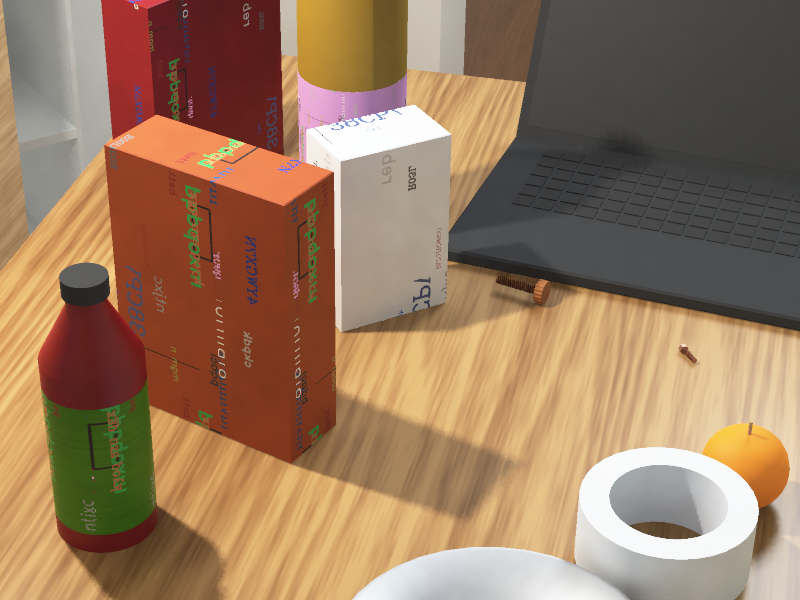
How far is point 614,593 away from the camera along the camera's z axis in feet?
3.646

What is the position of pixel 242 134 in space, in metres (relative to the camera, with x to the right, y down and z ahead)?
(-0.139, -0.147, 1.582)

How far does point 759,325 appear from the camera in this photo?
1409 millimetres

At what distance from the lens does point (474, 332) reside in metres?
1.396

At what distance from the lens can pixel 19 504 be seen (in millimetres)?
1210

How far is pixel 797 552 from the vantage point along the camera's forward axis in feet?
3.862

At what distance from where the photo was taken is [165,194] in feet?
3.926

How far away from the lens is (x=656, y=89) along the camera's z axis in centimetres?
161.8

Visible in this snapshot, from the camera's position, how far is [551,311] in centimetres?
142.3

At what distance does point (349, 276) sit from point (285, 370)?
0.177m

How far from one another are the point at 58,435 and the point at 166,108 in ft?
1.457

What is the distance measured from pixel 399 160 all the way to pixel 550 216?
0.232m

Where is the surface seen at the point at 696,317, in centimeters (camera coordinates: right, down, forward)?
(23.5, 1.4, 141.8)

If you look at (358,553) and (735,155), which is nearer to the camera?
(358,553)

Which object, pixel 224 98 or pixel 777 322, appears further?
pixel 224 98

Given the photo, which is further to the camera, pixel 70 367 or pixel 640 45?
pixel 640 45

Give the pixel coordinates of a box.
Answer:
[387,212]

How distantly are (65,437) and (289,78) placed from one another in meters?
0.734
